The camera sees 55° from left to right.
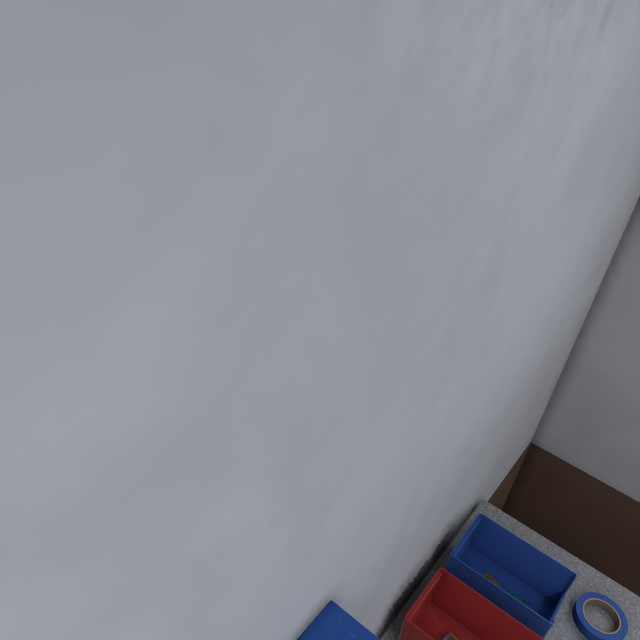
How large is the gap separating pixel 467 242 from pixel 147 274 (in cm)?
43.0

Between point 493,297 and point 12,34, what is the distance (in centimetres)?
71.9

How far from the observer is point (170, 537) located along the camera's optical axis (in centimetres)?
42.2

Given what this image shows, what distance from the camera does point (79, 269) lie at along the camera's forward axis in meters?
0.261

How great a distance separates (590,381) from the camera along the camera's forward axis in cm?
181.4

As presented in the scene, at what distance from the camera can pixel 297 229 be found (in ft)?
1.248

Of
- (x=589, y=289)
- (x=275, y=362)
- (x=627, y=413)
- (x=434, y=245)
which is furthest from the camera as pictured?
(x=627, y=413)

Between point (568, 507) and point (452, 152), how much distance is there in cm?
185.1

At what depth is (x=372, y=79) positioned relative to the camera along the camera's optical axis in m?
0.374

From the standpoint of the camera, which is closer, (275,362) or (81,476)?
(81,476)

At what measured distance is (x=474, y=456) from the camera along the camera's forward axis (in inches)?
50.12

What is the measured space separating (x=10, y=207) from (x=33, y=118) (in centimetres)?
3.3

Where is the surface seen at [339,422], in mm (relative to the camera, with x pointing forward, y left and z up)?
(580, -19, -97)

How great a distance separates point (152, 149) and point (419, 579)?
136.5cm

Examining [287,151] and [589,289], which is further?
[589,289]

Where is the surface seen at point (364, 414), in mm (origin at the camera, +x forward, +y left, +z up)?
(626, -46, -97)

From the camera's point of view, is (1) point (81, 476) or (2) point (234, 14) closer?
(2) point (234, 14)

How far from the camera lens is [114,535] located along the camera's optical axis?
368mm

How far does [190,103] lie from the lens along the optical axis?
10.62 inches

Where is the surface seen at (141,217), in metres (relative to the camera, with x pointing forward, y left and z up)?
(0.276, 0.081, 0.046)

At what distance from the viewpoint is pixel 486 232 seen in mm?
683

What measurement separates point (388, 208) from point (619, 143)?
30.62 inches

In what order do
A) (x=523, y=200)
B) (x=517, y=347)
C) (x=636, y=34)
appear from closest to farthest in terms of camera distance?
(x=523, y=200) < (x=636, y=34) < (x=517, y=347)
